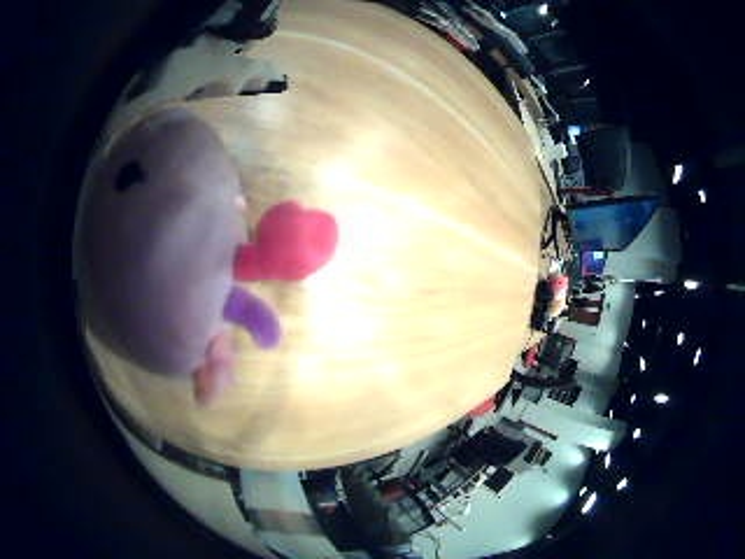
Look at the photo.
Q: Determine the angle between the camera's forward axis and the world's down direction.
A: 27 deg
